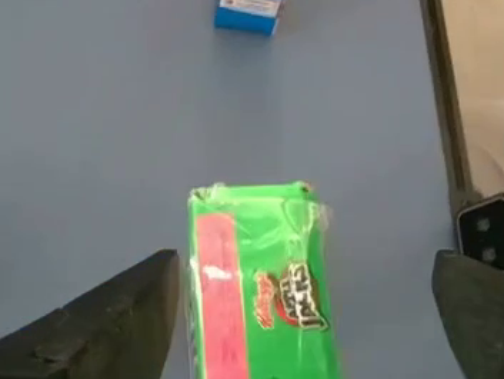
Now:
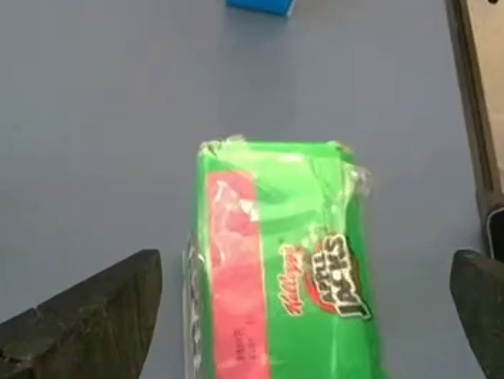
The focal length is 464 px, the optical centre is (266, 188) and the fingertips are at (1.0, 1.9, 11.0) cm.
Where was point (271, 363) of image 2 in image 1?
[250, 367]
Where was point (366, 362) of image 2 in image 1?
[323, 363]
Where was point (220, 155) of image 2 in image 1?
[206, 200]
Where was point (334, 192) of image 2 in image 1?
[299, 228]
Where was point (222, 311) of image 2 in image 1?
[209, 328]
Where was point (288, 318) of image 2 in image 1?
[262, 331]
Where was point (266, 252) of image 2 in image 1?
[244, 279]
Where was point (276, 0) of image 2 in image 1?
[260, 22]
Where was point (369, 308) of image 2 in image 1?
[326, 320]
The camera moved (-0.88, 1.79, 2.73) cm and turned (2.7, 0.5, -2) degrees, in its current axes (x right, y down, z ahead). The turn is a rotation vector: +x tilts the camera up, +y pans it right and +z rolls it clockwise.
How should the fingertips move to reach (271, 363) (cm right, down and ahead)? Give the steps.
In image 1: (250, 367)
Lens distortion: small
With the camera's turn undone = (250, 367) rotated by (-2.7, -0.5, 2) degrees = (239, 392)
Shift in x = 239 - 271 = -32 px
Pixels from centre = 239 - 266 = -27 px
Depth = (focal length × move right - pixels from centre × move ahead) / shift = (464 × (-0.88) - (-27) × 2.73) / (-32) = (-408.32 - (-73.71)) / (-32) = -334.61 / (-32) = 10.5 cm
Right of the camera = (x - centre x) × depth / focal length = (271 - 266) × 10.5 / 464 = 0.1 cm
Down from the camera = (y - centre y) × depth / focal length = (363 - 188) × 10.5 / 464 = 4.0 cm
Offset = (right, down, depth) - fingertips = (0.1, 4.0, 10.5) - (1.0, 1.9, 11.0) = (-0.9, 2.1, -0.5) cm
Would closing now pinch that exact spot? maybe
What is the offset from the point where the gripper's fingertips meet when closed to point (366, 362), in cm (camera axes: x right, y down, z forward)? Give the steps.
In image 1: (323, 363)
Lens distortion: small
With the camera's turn undone = (323, 363) rotated by (-2.7, -0.5, 2) degrees = (313, 390)
Shift in x = 313 - 366 = -53 px
Pixels from centre = 313 - 266 = 47 px
Depth = (focal length × move right - pixels from centre × move ahead) / shift = (464 × (-0.88) - 47 × 2.73) / (-53) = (-408.32 - 128.31) / (-53) = -536.63 / (-53) = 10.1 cm
Right of the camera = (x - centre x) × depth / focal length = (366 - 266) × 10.1 / 464 = 2.2 cm
Down from the camera = (y - centre y) × depth / focal length = (362 - 188) × 10.1 / 464 = 3.8 cm
Offset = (right, down, depth) - fingertips = (2.2, 3.8, 10.1) - (1.0, 1.9, 11.0) = (1.2, 1.9, -0.9) cm
Would closing now pinch that exact spot? maybe
